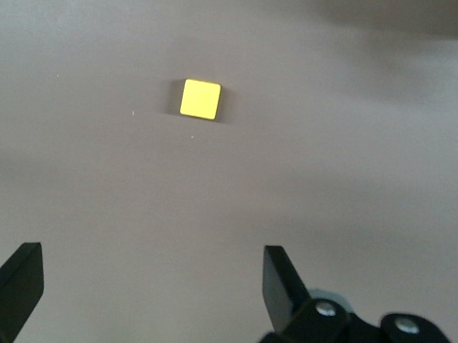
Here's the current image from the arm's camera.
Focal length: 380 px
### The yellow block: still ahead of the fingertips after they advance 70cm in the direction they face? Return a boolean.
False

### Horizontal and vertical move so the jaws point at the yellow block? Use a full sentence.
Lining the jaws up with the yellow block requires a translation of 4.3cm to the right and 4.9cm up.

